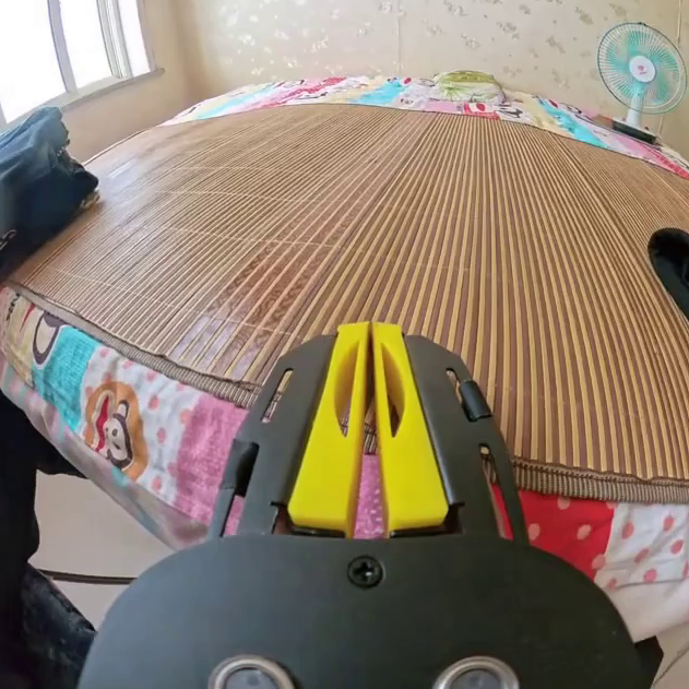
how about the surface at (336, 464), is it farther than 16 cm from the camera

No

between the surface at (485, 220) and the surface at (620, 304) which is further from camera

The surface at (485, 220), it's more distant.

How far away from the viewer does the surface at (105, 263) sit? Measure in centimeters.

It's 30.7 cm away.

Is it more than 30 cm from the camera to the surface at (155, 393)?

No

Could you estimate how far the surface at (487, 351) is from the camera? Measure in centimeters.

Roughly 18.2 cm.

